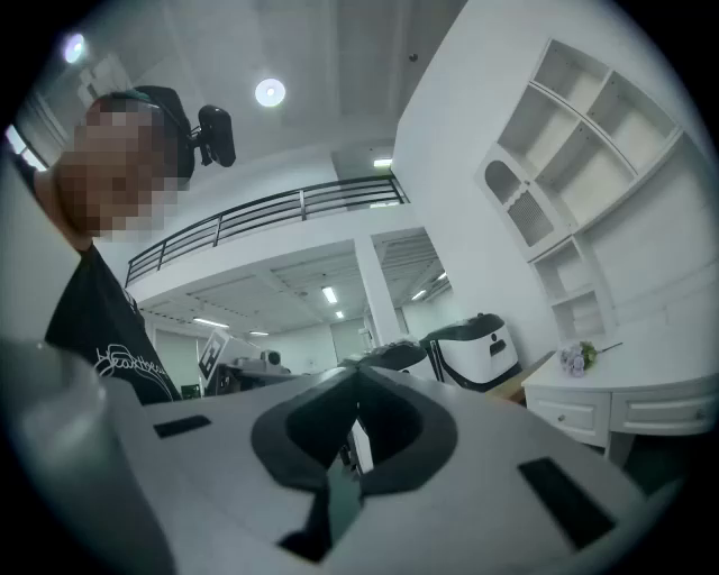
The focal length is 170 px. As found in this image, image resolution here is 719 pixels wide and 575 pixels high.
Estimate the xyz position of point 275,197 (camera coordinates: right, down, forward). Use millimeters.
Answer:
(-1400, -1482, 2499)

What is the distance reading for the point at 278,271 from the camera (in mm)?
2718

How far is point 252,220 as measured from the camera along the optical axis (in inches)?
93.43

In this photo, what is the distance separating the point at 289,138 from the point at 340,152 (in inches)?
43.17

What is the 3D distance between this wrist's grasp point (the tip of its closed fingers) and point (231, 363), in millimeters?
148

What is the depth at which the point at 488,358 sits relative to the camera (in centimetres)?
86.9

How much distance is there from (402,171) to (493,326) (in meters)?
2.39

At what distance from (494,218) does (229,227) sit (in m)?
3.46

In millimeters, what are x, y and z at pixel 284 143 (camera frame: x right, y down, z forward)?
(-1468, -2802, 2611)

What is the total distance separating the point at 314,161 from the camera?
9.841 ft

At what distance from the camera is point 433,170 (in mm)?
1585

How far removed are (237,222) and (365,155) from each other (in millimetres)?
2971

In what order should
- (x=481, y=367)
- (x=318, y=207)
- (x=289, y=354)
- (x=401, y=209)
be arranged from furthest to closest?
(x=289, y=354) > (x=318, y=207) > (x=401, y=209) > (x=481, y=367)

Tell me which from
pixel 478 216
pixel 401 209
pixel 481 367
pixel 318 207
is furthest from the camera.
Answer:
pixel 318 207

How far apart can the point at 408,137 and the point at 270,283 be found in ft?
9.91

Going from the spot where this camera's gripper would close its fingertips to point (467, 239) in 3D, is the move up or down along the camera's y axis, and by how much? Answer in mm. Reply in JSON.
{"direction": "up", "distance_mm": 483}

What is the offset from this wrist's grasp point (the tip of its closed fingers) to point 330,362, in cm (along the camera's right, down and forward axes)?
(-101.4, 269.0, 562.4)

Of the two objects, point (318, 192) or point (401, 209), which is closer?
point (401, 209)

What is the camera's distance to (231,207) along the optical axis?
2525 mm

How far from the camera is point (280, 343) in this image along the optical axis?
5.78 metres

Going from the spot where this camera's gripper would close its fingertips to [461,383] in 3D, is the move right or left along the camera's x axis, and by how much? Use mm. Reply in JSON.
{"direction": "right", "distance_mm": 670}

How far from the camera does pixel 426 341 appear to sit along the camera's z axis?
1.29 meters

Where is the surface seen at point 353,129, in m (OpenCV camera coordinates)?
(-0.122, -3.103, 2.687)

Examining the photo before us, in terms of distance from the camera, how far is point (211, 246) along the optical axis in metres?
2.22

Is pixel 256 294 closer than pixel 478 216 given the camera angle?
No

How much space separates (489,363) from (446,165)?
1737 mm

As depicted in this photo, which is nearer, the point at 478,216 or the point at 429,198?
the point at 478,216
